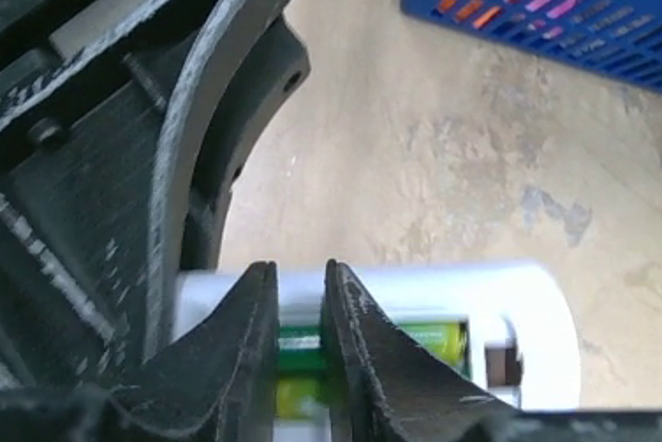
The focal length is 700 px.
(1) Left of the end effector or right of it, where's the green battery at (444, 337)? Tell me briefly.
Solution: I'd say right.
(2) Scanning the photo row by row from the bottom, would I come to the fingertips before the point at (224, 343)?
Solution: No.
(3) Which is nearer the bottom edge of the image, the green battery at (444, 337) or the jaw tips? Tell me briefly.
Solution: The green battery at (444, 337) is nearer the bottom of the image than the jaw tips.
